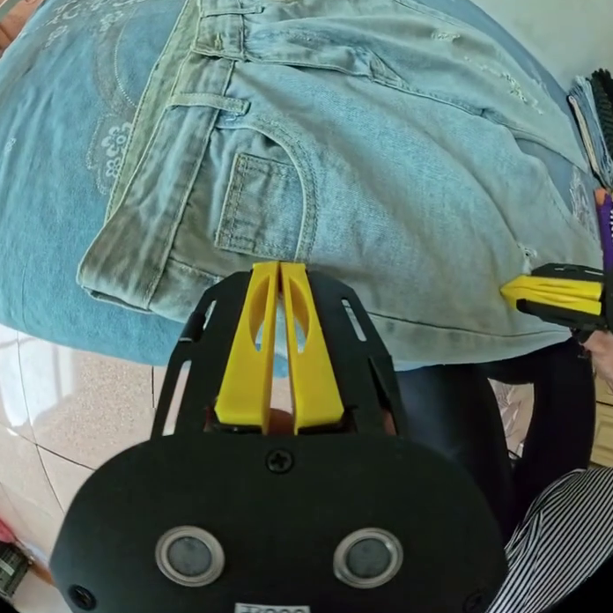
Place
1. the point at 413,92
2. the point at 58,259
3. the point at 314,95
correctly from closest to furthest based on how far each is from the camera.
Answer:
the point at 58,259 → the point at 314,95 → the point at 413,92

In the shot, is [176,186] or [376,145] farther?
[376,145]

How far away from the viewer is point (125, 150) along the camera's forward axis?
187mm

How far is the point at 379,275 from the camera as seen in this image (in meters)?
0.259

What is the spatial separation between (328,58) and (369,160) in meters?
0.160

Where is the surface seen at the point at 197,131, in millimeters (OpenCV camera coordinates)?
(-110, -179, 198)

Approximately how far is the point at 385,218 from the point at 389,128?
0.413 feet

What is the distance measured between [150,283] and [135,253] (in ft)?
0.100

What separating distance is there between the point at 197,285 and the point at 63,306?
6.58 inches

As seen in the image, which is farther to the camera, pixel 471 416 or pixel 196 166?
pixel 471 416

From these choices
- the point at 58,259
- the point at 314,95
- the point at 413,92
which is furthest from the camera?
the point at 413,92

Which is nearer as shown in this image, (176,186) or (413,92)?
(176,186)

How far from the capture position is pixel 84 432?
753mm

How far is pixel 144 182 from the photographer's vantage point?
191 mm

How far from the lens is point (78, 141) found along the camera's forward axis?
17.0cm

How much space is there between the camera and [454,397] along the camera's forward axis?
32.2 cm

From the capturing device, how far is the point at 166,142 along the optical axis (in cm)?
19.2

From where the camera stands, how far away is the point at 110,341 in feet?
0.699

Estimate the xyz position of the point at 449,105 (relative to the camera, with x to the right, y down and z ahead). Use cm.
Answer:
(24.2, -30.7, 27.4)

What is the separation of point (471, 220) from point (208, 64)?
15.66 inches

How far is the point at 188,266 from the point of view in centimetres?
20.9

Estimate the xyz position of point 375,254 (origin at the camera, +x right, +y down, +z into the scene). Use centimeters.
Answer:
(7.4, -5.3, 25.6)

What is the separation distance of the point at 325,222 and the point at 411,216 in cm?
10.9
